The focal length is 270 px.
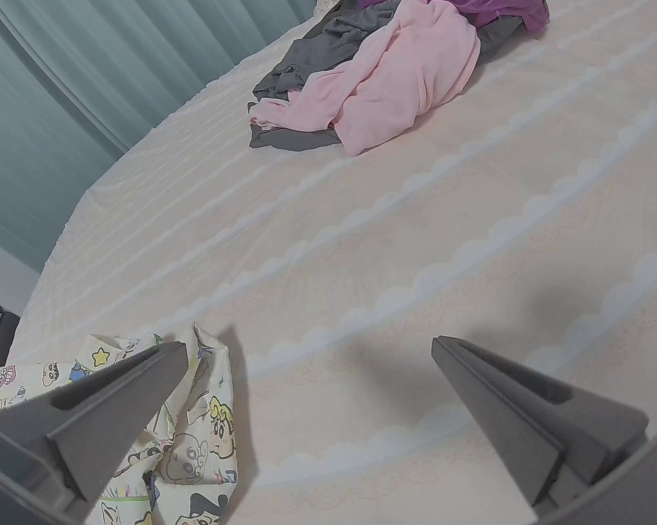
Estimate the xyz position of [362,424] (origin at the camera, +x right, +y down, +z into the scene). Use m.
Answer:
(0.020, 0.093, 0.148)

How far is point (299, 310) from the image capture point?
203 mm

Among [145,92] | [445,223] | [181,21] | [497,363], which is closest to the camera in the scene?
[497,363]

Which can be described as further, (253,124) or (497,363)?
(253,124)

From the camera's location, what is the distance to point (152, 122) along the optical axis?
1171mm

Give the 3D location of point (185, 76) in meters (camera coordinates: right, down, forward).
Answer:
(-0.735, -0.939, 1.060)

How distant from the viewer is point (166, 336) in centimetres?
25.0

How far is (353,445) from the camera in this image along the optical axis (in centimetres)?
14.3

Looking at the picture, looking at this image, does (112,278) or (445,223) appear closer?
(445,223)

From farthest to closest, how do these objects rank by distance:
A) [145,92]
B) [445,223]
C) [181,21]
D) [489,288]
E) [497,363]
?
[145,92] > [181,21] > [445,223] > [489,288] > [497,363]

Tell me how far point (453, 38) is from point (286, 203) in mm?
247

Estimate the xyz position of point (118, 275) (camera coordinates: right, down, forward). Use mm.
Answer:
(-341, 35, 370)

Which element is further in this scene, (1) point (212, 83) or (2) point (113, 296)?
(1) point (212, 83)

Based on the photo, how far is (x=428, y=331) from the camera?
0.518ft

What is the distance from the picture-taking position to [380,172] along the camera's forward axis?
0.235m

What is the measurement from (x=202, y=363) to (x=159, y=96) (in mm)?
1517

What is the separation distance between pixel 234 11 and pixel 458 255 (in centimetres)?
149.5

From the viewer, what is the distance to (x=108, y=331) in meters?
0.303

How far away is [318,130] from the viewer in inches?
11.20

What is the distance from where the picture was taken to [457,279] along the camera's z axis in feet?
0.537

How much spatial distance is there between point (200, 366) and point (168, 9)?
1.527 meters

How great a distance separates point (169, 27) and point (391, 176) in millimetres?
1456

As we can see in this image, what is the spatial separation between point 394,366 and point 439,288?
0.055 metres
